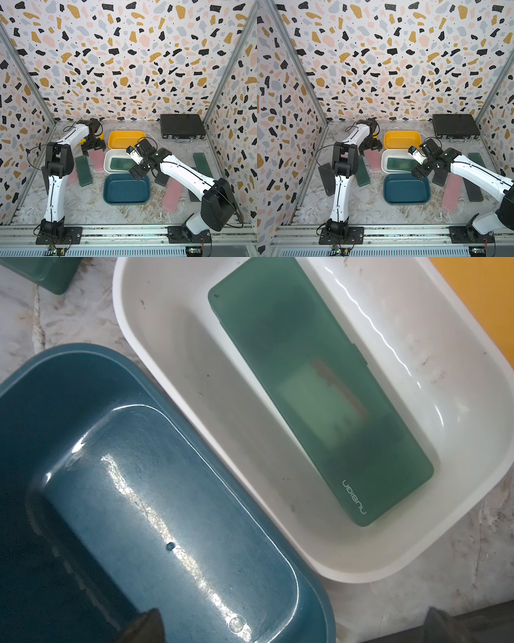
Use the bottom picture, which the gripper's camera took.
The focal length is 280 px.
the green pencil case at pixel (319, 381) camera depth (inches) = 8.0
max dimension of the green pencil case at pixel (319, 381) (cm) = 19.4
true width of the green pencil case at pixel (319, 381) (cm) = 7.2
